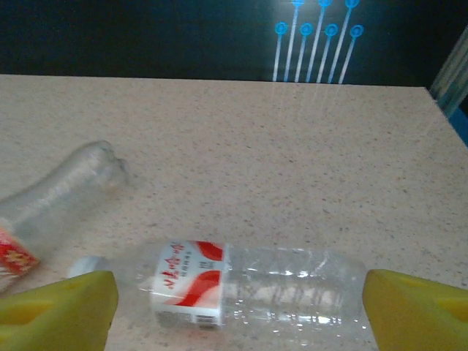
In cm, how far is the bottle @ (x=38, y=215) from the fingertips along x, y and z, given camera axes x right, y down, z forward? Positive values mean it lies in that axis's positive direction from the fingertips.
[-17.1, -0.3, 15.2]

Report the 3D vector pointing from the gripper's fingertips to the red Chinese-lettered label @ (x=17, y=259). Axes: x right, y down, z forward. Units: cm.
[-18.0, 3.2, 13.9]

